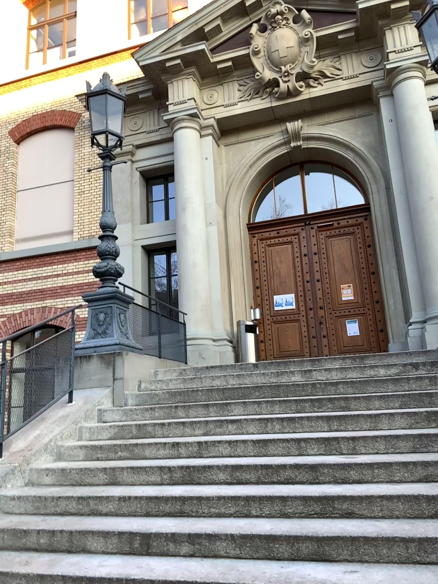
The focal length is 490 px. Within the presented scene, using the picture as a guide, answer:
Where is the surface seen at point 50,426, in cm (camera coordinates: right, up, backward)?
(-149, -125, -432)

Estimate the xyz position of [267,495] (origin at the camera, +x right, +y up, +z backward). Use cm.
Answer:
(31, -132, -306)

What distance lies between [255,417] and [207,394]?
793 mm

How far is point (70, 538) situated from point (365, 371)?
299 centimetres

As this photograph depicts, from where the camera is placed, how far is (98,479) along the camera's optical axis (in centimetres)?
360

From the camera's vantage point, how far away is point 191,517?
2.94 metres

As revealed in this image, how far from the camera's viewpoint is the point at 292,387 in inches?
184

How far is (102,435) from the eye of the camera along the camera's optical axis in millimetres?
4305

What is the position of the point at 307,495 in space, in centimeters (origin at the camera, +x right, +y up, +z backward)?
(55, -129, -299)

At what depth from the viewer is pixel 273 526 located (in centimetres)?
267

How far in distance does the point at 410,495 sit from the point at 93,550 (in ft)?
6.14

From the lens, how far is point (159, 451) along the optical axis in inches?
152

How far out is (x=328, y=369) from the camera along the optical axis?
194 inches

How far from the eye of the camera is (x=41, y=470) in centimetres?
384

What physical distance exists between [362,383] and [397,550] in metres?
2.14

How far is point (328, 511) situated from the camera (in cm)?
284
